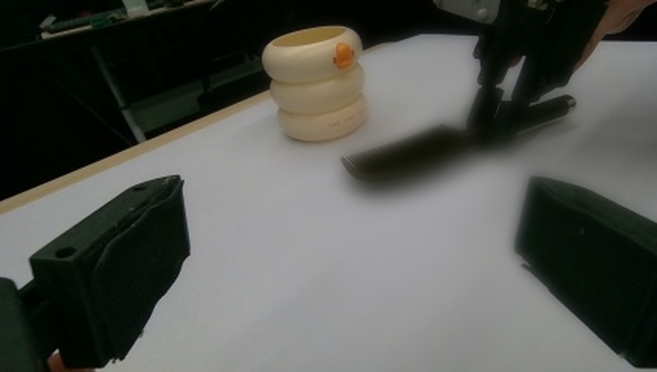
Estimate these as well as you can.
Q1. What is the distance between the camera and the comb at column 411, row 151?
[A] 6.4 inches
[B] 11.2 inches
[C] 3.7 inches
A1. [B]

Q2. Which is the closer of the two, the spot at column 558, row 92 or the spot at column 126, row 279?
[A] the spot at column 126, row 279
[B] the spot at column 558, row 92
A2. [A]

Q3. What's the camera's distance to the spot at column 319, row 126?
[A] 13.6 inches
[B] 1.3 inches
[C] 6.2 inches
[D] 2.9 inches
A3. [A]

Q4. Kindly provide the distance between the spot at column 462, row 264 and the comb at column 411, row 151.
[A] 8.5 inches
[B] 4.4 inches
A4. [B]

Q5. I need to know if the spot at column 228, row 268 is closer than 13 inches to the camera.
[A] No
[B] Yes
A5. [B]

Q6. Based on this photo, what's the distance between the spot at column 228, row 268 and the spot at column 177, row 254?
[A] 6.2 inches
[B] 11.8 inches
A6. [A]

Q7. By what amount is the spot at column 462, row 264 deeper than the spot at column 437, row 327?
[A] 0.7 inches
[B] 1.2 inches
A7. [B]

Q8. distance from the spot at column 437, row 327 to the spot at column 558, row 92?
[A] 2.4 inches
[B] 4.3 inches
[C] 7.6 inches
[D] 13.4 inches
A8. [D]

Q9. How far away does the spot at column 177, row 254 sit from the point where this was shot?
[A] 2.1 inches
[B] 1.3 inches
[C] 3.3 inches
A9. [C]

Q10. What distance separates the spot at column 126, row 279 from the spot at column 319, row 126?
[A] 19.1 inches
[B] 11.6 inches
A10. [B]

